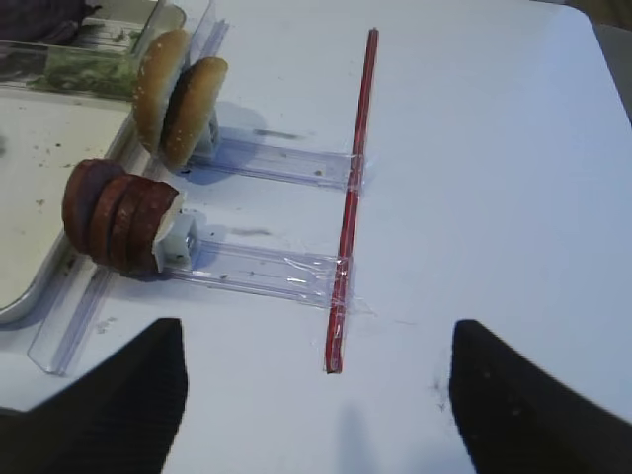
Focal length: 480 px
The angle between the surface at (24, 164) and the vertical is 90°.
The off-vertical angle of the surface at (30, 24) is 68°.
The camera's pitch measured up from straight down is 35°.
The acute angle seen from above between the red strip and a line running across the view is 82°.
